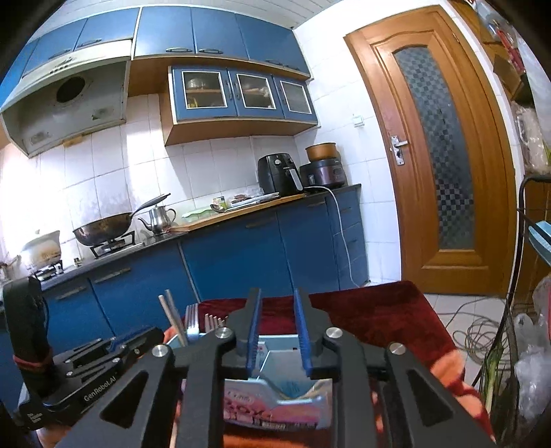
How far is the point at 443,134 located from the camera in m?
0.795

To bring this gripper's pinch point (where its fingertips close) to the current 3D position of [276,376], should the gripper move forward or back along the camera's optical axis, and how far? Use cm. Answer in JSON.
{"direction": "forward", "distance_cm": 7.9}

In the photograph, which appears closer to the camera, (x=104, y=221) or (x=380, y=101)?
(x=104, y=221)

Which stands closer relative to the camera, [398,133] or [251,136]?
[398,133]

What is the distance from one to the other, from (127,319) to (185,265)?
31.5cm

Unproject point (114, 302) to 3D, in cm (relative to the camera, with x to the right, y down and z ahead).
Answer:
(-57.0, 22.3, 55.7)

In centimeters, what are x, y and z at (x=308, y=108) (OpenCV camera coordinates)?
(24.4, -100.1, 138.8)

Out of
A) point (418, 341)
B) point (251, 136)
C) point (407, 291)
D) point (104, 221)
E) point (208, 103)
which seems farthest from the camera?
point (251, 136)

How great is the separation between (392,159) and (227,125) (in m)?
1.018

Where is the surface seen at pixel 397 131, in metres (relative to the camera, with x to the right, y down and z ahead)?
(0.720, -0.639, 0.983)

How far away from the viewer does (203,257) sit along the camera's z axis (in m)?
0.774

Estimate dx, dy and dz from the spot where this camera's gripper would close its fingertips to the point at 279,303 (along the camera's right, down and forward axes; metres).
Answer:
(0.007, 0.112, 0.345)

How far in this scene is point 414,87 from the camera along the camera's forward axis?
79.2 centimetres

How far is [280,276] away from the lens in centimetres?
101.4

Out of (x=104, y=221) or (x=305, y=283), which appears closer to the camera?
(x=104, y=221)

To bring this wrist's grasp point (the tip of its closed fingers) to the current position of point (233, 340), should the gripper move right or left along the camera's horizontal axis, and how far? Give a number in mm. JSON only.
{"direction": "left", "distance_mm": 18}

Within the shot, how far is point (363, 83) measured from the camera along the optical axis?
3.471 ft

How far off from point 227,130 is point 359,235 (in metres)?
1.155

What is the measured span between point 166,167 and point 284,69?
105.6 cm

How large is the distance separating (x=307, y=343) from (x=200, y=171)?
4.411 feet

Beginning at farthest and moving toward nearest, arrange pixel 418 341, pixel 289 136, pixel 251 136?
pixel 289 136
pixel 251 136
pixel 418 341

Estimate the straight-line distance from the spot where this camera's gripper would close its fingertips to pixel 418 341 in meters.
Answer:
0.265

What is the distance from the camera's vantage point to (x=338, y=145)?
1.424m

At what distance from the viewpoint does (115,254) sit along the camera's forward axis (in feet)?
1.889

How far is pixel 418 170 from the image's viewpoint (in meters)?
0.984

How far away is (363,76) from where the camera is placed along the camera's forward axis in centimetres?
99.2

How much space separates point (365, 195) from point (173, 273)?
4.292ft
